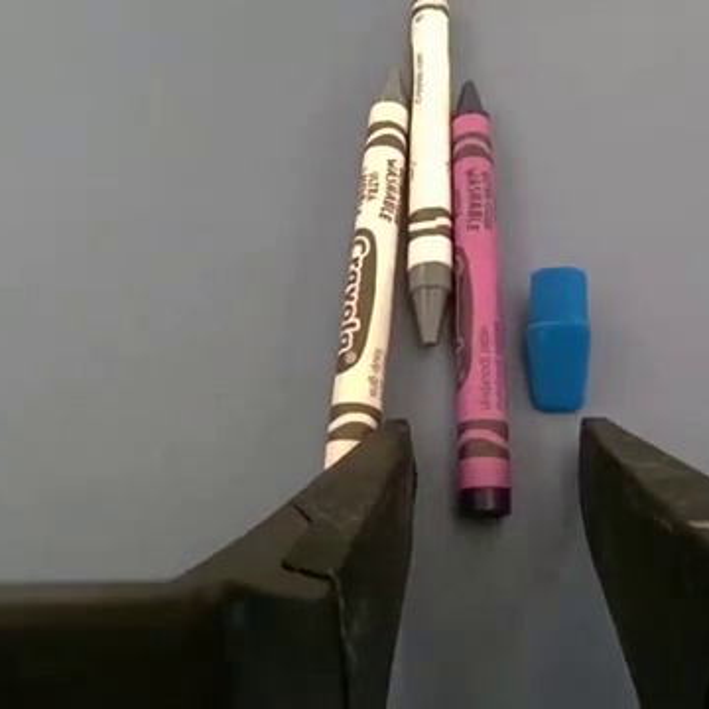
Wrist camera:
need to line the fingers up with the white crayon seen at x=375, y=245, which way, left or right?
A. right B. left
B
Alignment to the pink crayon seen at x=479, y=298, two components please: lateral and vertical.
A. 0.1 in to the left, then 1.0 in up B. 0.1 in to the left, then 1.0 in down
A
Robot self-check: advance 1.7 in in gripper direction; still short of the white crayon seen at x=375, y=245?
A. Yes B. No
B
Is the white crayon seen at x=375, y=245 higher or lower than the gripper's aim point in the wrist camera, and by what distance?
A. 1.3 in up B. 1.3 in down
A
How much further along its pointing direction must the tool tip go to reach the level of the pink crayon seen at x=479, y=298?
0.5 in.
